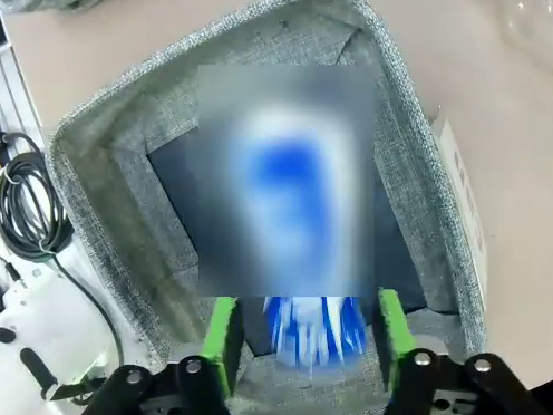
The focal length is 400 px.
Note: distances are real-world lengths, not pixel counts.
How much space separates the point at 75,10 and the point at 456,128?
1.052 ft

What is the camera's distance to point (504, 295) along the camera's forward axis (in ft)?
0.998

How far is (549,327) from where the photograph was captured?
307 mm

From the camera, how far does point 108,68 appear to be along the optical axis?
0.973 feet

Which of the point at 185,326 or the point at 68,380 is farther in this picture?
the point at 68,380

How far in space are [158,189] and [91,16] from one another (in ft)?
0.519

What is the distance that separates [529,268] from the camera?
0.293 metres

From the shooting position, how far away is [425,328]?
0.302 metres

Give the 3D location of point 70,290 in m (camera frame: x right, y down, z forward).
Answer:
(-0.289, 0.117, 0.505)

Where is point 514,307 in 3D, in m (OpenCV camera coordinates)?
(0.210, 0.091, 0.306)

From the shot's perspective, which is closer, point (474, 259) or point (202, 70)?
point (474, 259)

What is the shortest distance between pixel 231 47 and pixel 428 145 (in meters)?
0.144

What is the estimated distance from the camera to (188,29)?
278 millimetres

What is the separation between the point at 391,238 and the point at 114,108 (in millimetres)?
218

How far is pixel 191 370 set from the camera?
9.8cm

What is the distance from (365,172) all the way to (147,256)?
179mm

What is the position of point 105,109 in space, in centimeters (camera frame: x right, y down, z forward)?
(-11.0, -6.1, 23.6)

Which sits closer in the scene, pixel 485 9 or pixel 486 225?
pixel 485 9

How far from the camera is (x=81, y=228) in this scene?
9.76 inches

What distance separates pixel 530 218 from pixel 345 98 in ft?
0.589

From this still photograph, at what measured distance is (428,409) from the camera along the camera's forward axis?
79 mm

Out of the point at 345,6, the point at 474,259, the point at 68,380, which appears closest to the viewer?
the point at 345,6

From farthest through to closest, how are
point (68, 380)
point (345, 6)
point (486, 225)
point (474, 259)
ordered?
point (68, 380), point (486, 225), point (474, 259), point (345, 6)
